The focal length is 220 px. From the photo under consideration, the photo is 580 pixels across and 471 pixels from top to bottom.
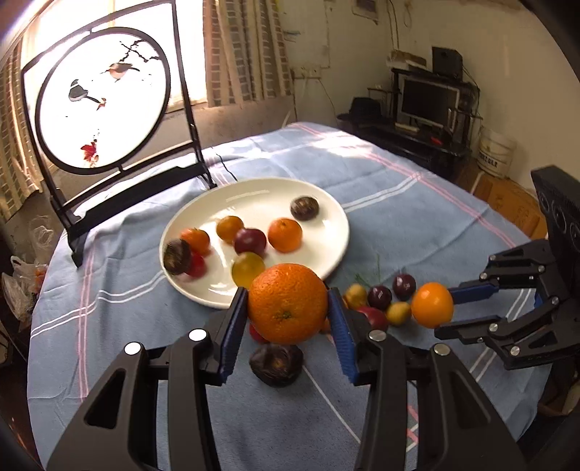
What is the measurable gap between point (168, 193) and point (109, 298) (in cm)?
29.8

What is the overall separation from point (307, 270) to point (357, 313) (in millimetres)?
37

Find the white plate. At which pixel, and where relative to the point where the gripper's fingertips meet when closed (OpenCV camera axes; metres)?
(326, 203), offset (0.060, -0.087, 0.197)

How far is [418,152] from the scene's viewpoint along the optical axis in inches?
35.34

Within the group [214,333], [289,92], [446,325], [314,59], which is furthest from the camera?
[314,59]

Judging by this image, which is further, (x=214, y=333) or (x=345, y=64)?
(x=345, y=64)

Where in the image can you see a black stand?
[105,101]

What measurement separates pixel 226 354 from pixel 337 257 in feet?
0.597

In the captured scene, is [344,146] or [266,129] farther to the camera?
[266,129]

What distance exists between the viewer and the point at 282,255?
11.15 inches

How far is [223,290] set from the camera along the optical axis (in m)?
0.243

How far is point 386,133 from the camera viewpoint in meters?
1.024

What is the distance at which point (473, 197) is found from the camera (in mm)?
343

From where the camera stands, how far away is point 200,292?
234 millimetres

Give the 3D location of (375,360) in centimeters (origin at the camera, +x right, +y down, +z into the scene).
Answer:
(3.2, 4.4, 6.7)

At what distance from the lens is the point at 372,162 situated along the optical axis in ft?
1.567

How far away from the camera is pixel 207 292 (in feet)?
0.777

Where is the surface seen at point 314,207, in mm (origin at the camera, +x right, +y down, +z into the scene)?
(40, -45, 325)

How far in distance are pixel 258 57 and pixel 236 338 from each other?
1096 mm
